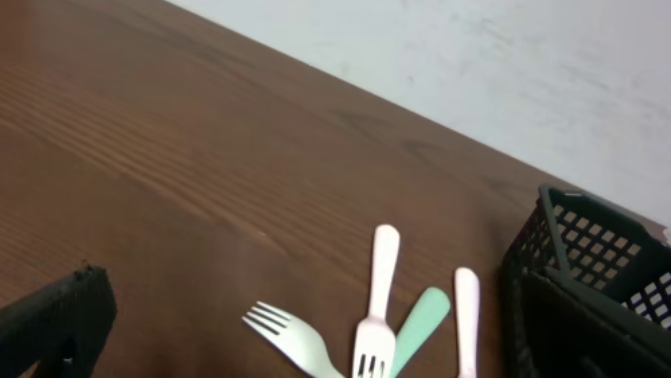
**Question:** Distance of the mint handle @ (x=424, y=327) from the lens? Report lengths in m. Answer in JSON.
**Answer:** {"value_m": 0.323}

**Question:** how do i move the hand so it points straight at the mint handle @ (x=424, y=327), left/right and up/down
Report lengths in m. Answer in JSON. Count right and down as positive.
**Answer:** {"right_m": 0.083, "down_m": 0.197}

**Question:** What's the left/right, up/down, in/out move that gets the jaws onto the white fork @ (x=307, y=342)? Report lengths in m. Answer in JSON. Positive means right and down and forward.
**Answer:** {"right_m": -0.003, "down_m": 0.168, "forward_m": 0.121}

